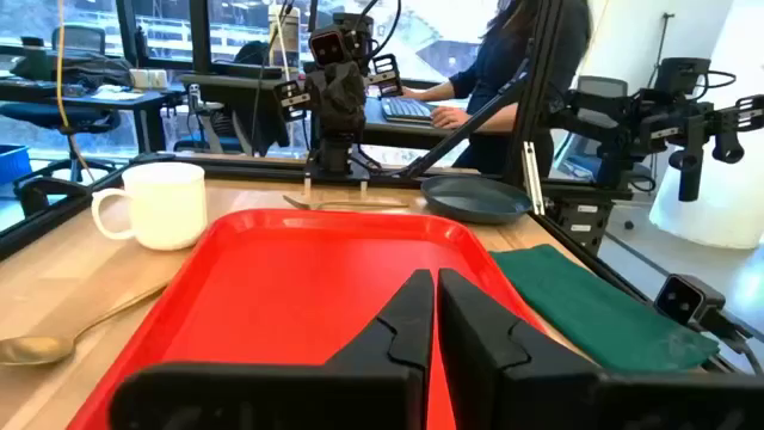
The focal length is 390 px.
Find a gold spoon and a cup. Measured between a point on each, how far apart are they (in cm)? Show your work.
Gold spoon: pixel (28, 350), depth: about 29.3 cm
Cup: pixel (162, 190), depth: about 44.0 cm
Offset across the image: about 13.4 cm
Depth offset = 44.0 - 29.3 = 14.7 cm
Distance = sqrt(offset across the image^2 + depth offset^2) = sqrt(13.4^2 + 14.7^2) = 19.9 cm
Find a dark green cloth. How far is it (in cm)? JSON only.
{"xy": [627, 336], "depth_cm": 40.1}
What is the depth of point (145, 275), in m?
0.424
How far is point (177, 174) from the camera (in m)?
0.472
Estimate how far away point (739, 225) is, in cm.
270.2
